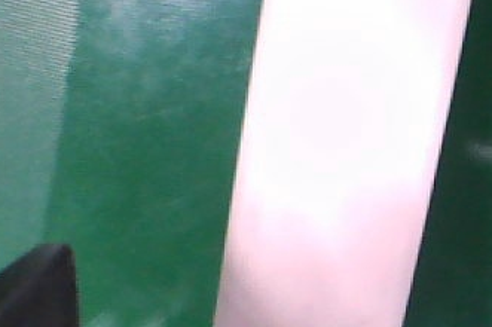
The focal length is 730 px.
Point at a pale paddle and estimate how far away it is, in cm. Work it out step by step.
Location: (344, 153)
Endpoints: (236, 174), (428, 207)
Span in the image = √((428 - 236)² + (207 - 174)²) = 195 px
Actual span ≈ 4.0 cm
Distance from the camera = focal length × actual span / span in the image = 730 × 4.0 / 195 = 15.0 cm
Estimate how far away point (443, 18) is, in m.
0.14
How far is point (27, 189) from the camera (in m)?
0.21
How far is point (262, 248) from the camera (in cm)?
15.0
